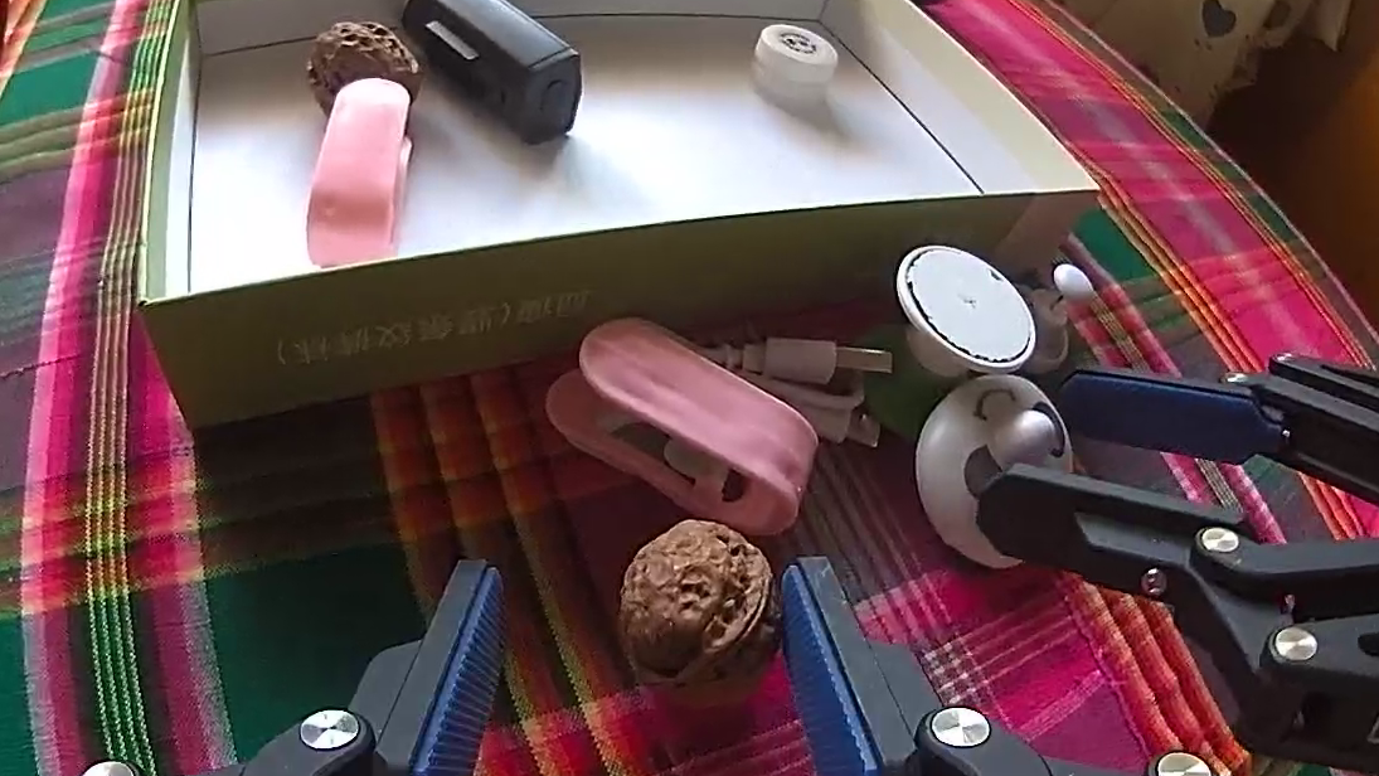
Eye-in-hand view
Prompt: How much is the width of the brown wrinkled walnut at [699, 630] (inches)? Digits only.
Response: 0.9

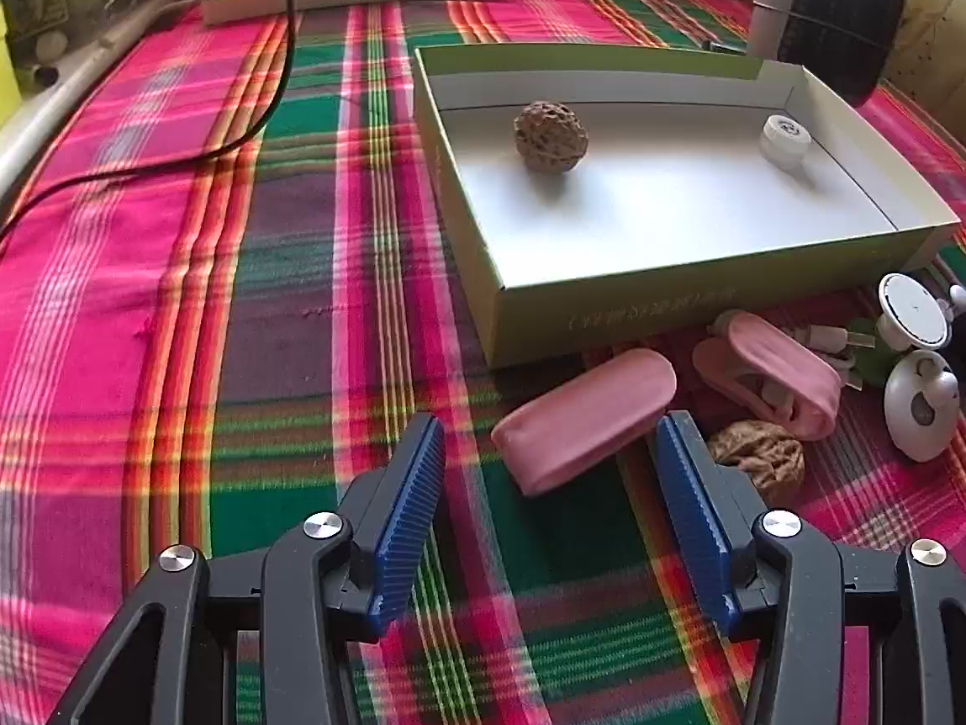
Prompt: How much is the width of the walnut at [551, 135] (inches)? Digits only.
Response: 1.1

